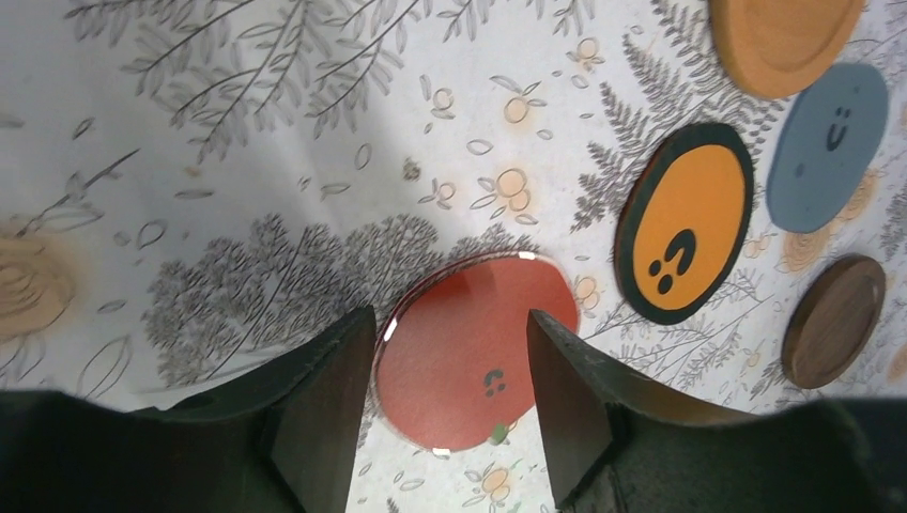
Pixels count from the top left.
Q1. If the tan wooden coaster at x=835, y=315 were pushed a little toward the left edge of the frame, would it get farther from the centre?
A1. no

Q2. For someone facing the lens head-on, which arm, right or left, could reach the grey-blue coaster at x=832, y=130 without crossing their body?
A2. left

